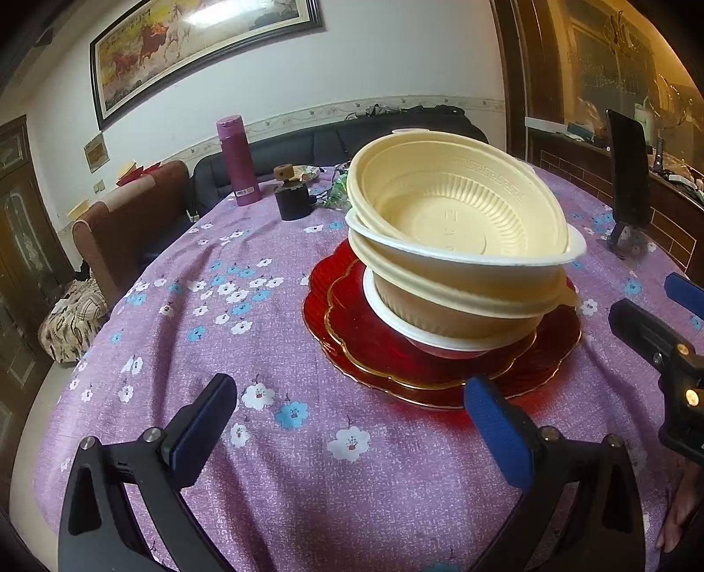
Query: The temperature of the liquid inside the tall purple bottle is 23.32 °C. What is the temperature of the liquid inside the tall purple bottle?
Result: It is 23.32 °C.
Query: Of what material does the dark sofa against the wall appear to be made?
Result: The dark sofa appears to be made of leather or a similar leather-like material.
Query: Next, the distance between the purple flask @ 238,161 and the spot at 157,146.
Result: 66.0 inches
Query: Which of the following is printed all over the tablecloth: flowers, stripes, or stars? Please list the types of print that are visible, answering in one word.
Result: Flowers
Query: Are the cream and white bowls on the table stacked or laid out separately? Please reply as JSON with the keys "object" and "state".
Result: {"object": "bowls", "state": "stacked"}
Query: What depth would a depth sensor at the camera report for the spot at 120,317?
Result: 10.8 inches
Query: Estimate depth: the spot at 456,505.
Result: 4.0 inches
